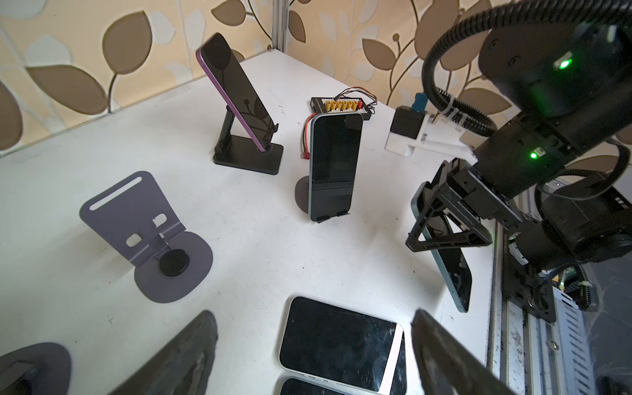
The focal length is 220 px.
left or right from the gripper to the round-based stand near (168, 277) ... left
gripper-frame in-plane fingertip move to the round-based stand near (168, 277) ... 0.18 m left, 0.11 m down
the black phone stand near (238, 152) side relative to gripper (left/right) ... left
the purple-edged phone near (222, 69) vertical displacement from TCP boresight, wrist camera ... 0.10 m up
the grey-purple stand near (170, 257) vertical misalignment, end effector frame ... 0.10 m down
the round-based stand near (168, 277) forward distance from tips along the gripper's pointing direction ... 0.14 m
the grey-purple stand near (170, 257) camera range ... 0.28 m
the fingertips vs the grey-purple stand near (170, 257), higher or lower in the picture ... lower
